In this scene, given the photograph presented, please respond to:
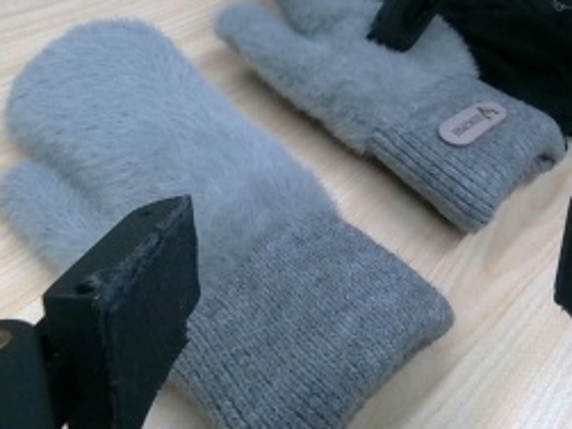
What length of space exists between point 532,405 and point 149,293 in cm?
15.2

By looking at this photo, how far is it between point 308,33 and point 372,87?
0.051 metres

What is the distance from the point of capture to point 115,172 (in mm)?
193

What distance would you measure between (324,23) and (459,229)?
0.406 feet

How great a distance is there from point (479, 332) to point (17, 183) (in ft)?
0.629

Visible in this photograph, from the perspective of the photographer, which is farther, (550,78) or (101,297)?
(550,78)

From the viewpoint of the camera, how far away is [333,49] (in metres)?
0.242

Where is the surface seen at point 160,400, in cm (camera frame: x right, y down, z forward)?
(-4.1, 6.1, 17.1)

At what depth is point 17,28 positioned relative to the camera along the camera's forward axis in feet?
0.974

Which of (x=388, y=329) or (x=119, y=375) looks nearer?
(x=119, y=375)

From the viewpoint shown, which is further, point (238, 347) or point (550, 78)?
point (550, 78)

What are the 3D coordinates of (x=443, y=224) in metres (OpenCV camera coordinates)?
(0.072, 0.005, 0.220)

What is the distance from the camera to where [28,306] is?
190 millimetres

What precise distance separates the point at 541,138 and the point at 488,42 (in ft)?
0.366

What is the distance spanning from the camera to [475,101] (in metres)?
0.224

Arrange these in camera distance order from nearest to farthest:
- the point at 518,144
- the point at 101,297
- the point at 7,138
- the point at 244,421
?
1. the point at 101,297
2. the point at 244,421
3. the point at 518,144
4. the point at 7,138

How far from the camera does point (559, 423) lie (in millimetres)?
167

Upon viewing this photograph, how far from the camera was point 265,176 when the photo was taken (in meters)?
0.194

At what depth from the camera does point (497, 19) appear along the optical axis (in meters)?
0.309

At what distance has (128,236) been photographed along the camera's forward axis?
86 millimetres

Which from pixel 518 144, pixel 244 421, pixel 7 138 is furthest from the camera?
pixel 7 138

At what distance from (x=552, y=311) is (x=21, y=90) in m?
0.243

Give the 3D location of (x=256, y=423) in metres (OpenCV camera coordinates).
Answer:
(-0.008, 0.057, 0.140)
